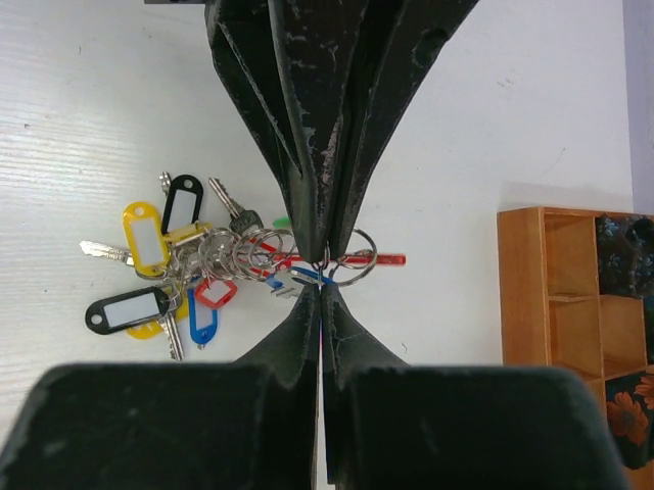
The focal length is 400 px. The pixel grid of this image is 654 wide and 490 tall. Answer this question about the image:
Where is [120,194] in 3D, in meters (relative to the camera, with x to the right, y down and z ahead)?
(-0.132, -0.033, 0.253)

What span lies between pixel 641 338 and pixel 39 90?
58.9 cm

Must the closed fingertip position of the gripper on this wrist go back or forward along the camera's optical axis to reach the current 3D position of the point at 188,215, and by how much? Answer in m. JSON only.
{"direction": "forward", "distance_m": 0.119}

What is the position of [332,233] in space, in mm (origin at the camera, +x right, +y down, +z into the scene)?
(2, -4, 133)

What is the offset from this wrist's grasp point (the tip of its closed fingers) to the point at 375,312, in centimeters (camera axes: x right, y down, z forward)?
(4.3, 3.9, 18.6)

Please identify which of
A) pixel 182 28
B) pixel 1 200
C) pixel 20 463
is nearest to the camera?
pixel 20 463

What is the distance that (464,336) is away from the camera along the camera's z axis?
37.9 centimetres

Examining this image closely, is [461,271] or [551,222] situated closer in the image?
[461,271]

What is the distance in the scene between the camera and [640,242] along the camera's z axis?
0.415 meters

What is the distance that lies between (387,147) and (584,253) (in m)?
0.241

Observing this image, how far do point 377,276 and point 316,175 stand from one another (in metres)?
0.238

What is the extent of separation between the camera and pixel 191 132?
275 mm

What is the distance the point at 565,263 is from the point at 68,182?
0.459 metres

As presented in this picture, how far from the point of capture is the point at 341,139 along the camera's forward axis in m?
0.109

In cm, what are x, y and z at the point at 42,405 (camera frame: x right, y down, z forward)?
(-2.3, 1.3, 3.2)

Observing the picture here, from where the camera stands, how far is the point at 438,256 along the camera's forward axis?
14.56 inches

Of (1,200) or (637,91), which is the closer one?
(1,200)

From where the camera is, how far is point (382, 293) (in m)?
0.340

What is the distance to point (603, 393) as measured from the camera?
1.292ft

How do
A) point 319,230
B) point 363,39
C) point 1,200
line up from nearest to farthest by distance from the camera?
point 363,39 → point 319,230 → point 1,200

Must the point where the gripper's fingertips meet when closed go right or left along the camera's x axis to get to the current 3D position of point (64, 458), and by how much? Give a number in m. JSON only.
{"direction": "left", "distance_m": 0.017}

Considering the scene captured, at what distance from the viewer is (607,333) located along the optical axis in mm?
462

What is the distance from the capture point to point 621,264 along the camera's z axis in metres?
0.384

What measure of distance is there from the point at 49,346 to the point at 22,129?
5.06 inches

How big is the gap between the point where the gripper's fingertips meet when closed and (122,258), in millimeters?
163

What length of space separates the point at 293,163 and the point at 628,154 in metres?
0.594

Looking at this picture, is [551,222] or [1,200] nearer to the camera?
[1,200]
